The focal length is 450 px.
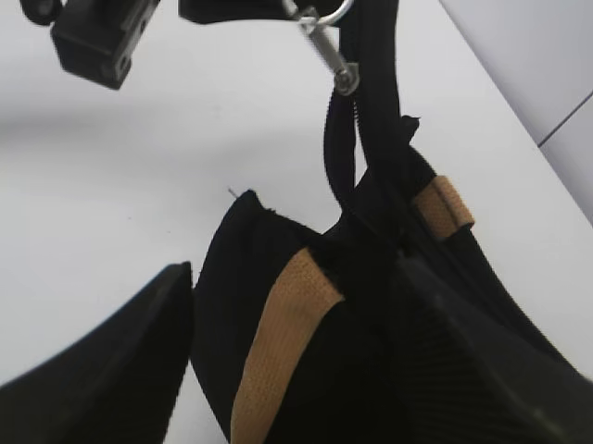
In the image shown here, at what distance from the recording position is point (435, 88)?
488 millimetres

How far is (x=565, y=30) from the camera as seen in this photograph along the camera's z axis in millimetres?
468

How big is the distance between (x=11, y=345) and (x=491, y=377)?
13.82 inches

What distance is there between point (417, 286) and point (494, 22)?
536 millimetres

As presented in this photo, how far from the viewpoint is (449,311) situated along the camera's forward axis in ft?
0.299

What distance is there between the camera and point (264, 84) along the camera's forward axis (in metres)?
0.467

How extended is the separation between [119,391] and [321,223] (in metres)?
0.322

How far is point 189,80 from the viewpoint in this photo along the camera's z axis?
46.1 centimetres

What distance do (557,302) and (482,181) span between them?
0.401 ft

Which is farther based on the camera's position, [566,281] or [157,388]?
[566,281]

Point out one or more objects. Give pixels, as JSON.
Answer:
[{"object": "zipper", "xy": [346, 80]}]

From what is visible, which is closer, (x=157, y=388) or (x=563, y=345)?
(x=157, y=388)

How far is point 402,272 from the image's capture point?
0.112 meters

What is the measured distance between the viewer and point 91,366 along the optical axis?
0.073 m

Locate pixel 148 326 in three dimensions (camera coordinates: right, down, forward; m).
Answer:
(-0.029, 0.023, 0.088)

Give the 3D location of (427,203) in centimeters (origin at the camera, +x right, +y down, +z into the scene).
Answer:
(6.2, -0.1, 22.1)

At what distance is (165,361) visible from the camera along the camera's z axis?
0.323 feet
